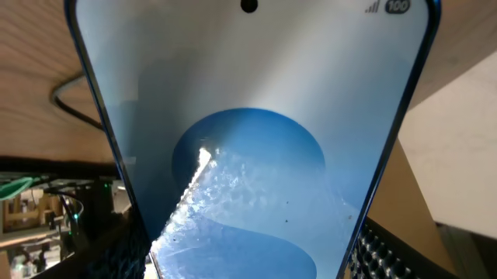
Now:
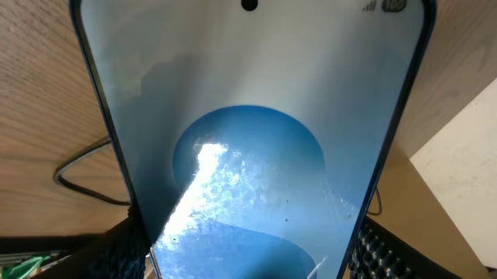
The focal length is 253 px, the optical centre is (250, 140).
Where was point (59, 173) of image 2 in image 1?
[56, 93]
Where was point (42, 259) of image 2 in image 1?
[32, 180]
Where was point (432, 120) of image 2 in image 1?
[425, 85]
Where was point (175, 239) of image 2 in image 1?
moved
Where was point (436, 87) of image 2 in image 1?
[441, 51]
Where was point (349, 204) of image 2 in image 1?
moved
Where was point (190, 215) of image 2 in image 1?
moved
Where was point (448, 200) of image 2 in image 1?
[419, 163]
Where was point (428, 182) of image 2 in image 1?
[404, 145]
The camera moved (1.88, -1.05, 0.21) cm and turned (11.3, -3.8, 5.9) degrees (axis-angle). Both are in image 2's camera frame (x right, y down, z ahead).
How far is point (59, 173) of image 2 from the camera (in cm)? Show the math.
In image 1: (56, 93)
Lens distortion: small
Without the rotation = (56, 93) rotated by (-11.3, 3.8, -5.9) degrees = (82, 163)
Parallax in x = 82 − 59 = 23 px
Pixels from centre = 82 − 250 = -168 px
Depth = (focal length × move right − pixels from centre × move ahead) ÷ parallax = (253 × 1.88 − (-168) × 0.21) ÷ 23 = (475.64 − (-35.28)) ÷ 23 = 510.92 ÷ 23 = 22.2 cm
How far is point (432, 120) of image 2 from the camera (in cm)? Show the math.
In image 1: (425, 85)
Lens distortion: small
Without the rotation = (425, 85) rotated by (-11.3, 3.8, -5.9) degrees = (441, 116)
Parallax in x = 441 − 432 = 9 px, too small to triangulate
Estimated depth ≈ 52.9 cm
